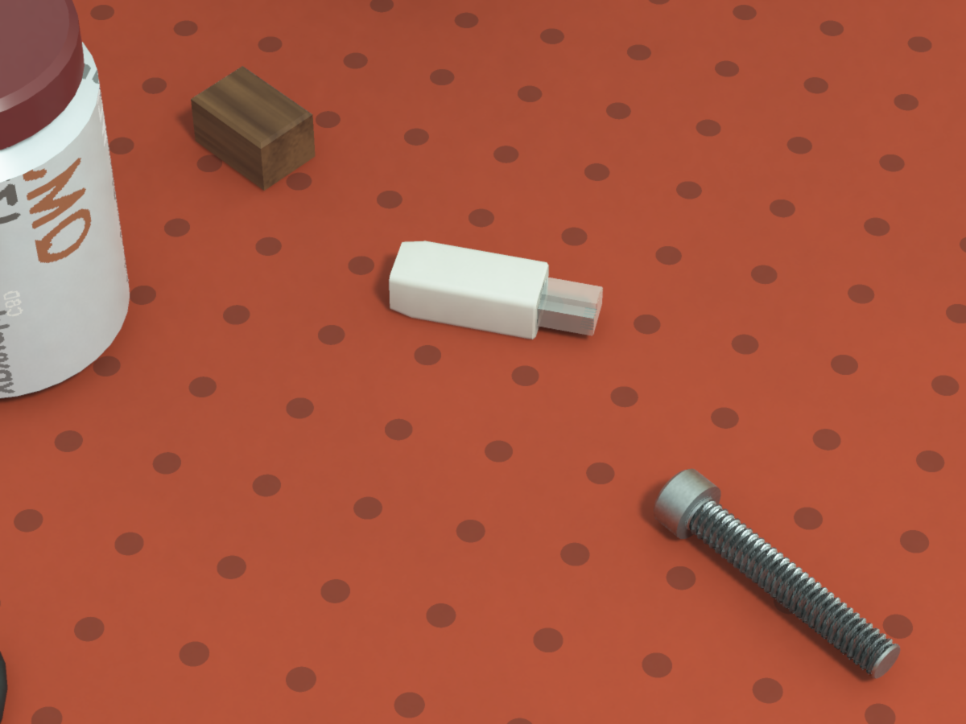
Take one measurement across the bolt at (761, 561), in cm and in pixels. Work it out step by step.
Actual size ≈ 6.9 cm
Edge pixels: (664, 485), (892, 664)
Size in pixels = √((892 − 664)² + (664 − 485)²) = 290 px
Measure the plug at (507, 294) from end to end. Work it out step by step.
Actual size ≈ 5.5 cm
Edge pixels: (390, 273), (599, 311)
Size in pixels = √((599 − 390)² + (311 − 273)²) = 212 px
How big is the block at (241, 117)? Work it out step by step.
Actual size ≈ 3.4 cm
Edge pixels: (203, 90), (303, 163)
Size in pixels = √((303 − 203)² + (163 − 90)²) = 124 px
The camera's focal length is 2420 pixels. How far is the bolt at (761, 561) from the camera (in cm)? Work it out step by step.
Depth = focal length × actual size / size in pixels = 2420 × 6.9 / 290 = 57.6 cm
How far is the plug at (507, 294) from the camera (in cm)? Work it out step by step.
Depth = focal length × actual size / size in pixels = 2420 × 5.5 / 212 = 62.8 cm
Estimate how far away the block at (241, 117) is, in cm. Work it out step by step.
Depth = focal length × actual size / size in pixels = 2420 × 3.4 / 124 = 66.4 cm
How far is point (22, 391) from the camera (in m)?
0.61
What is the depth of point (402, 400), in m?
0.62
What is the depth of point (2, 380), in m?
0.60
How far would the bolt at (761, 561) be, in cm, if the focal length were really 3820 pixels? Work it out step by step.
Depth = focal length × actual size / size in pixels = 3820 × 6.9 / 290 = 90.9 cm
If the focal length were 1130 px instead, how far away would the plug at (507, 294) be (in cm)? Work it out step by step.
Depth = focal length × actual size / size in pixels = 1130 × 5.5 / 212 = 29.3 cm
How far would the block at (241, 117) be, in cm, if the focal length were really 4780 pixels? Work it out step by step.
Depth = focal length × actual size / size in pixels = 4780 × 3.4 / 124 = 131.1 cm
